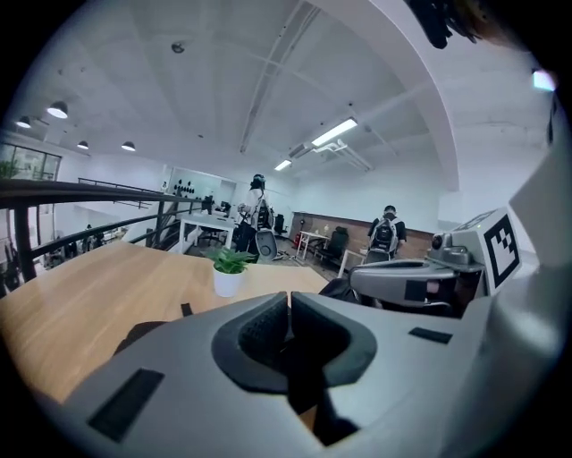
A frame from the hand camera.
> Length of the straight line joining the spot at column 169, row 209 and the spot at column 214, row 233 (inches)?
Close to 98.8 inches.
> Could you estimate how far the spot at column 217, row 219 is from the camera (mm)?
Maybe 2277 millimeters.
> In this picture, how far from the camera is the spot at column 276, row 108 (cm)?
It's roughly 253.3 centimeters from the lens.
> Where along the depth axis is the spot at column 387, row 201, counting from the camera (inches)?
About 99.8 inches from the camera.
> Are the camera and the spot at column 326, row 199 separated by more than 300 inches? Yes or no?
No
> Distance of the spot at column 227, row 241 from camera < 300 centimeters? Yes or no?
Yes
